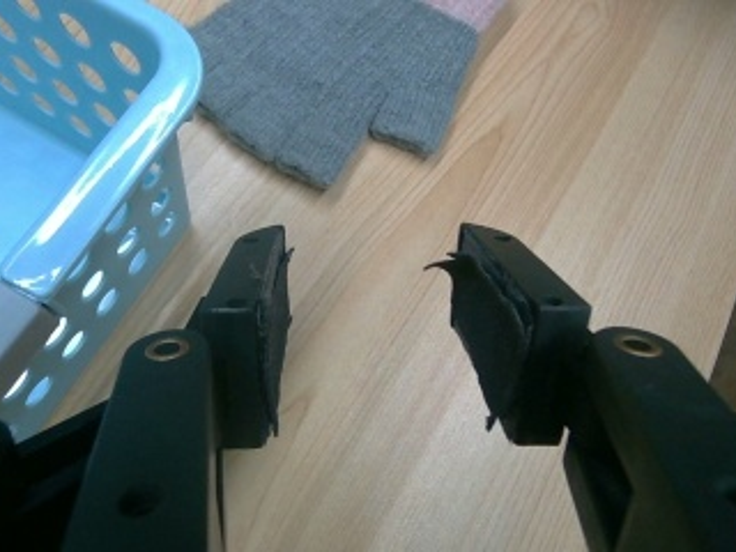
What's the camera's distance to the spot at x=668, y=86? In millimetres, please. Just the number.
254
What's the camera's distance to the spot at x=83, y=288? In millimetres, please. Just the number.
124
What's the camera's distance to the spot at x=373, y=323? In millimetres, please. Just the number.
181
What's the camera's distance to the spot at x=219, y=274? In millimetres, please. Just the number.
89
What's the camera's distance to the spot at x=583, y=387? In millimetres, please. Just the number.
79
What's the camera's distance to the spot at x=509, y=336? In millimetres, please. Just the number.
86
